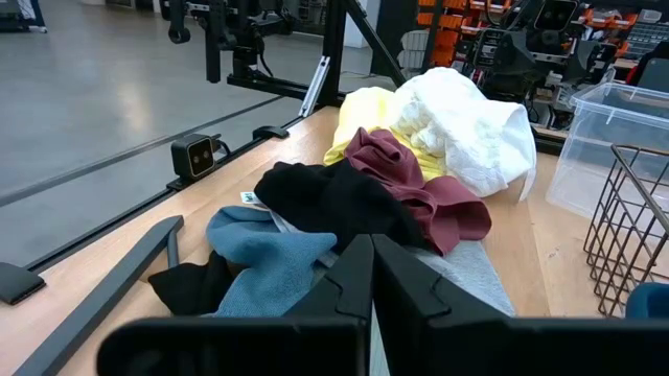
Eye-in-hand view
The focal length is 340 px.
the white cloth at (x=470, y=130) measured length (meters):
0.240
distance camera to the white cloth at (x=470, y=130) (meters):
0.457
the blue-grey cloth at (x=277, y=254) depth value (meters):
0.257
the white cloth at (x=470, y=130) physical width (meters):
0.114
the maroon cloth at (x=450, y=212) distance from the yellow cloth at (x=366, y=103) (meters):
0.308
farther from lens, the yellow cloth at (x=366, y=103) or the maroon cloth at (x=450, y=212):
yellow cloth
